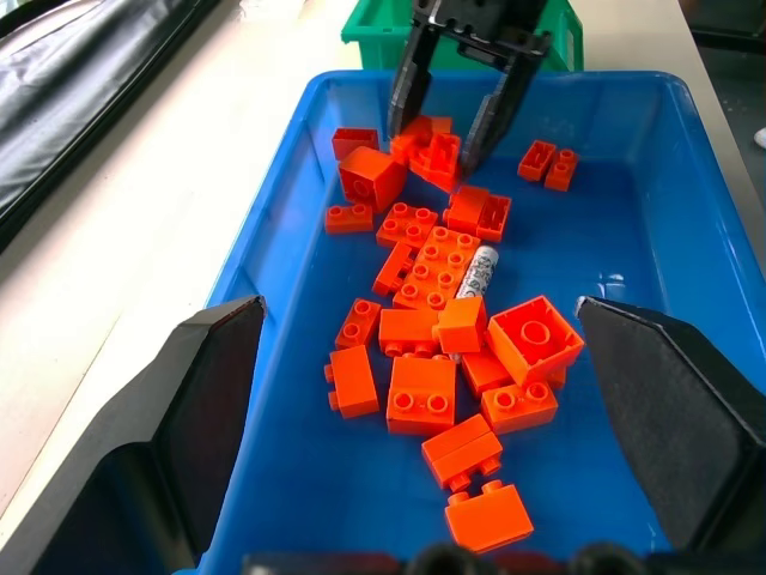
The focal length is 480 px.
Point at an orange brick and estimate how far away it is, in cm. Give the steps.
Position in the image: (357, 330)
Edges: (349, 346), (371, 302)
Span in pixels = √((371 - 349)² + (346 - 302)²) = 49 px
Physical span ≈ 2.5 cm
Distance from the camera = focal length · physical span / span in pixels = 480 · 2.5 / 49 = 24.5 cm
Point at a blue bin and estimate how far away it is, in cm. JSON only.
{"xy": [644, 230], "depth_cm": 26.9}
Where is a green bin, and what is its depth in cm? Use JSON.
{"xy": [371, 29], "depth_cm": 30.6}
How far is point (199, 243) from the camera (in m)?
0.295
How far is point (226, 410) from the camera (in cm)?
7.8
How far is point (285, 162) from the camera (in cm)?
25.1
